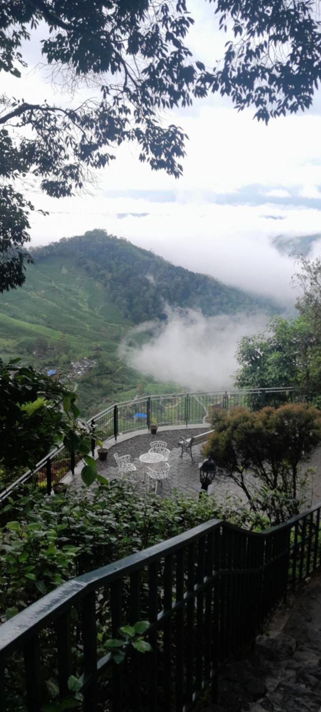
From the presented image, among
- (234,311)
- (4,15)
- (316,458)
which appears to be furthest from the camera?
(234,311)

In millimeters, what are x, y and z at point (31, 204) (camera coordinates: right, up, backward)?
(-1671, 1962, -5768)

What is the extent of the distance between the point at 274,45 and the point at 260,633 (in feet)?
20.8

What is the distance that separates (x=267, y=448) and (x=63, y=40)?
19.6ft

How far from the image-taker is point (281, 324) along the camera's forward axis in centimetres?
1448

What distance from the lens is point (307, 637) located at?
3.07 meters

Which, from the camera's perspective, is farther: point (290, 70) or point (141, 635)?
point (290, 70)

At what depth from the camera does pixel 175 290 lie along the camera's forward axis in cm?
3212

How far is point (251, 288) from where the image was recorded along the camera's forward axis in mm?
31814

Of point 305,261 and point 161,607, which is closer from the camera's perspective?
point 161,607

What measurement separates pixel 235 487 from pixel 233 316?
26174 millimetres

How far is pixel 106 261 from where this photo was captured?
2721 centimetres

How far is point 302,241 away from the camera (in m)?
18.3

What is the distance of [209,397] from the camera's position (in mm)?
13380

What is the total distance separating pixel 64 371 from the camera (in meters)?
2.61

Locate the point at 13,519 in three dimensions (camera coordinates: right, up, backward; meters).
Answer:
(-1.08, -1.21, -3.29)

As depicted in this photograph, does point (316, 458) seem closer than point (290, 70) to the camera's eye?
No

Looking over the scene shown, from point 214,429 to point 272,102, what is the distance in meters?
4.87

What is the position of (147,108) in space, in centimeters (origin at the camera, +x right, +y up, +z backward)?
(-18, 346, -623)

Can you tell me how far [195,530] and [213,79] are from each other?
19.6 ft

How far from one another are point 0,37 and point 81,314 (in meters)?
30.9

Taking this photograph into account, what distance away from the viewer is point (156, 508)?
3023mm

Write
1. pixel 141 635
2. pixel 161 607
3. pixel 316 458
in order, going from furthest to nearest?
pixel 316 458, pixel 161 607, pixel 141 635
